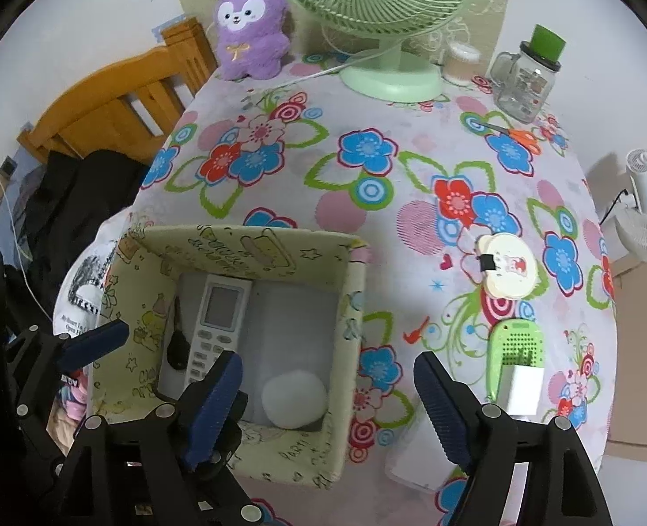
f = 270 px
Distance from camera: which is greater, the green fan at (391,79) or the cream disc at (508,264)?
The green fan, I'd say.
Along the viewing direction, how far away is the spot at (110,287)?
I'd say 16.8 centimetres.
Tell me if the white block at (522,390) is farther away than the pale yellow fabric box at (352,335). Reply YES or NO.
YES
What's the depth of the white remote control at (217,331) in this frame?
21.7 centimetres from the camera.
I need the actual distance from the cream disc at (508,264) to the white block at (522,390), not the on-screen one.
Roughly 12.8 centimetres.
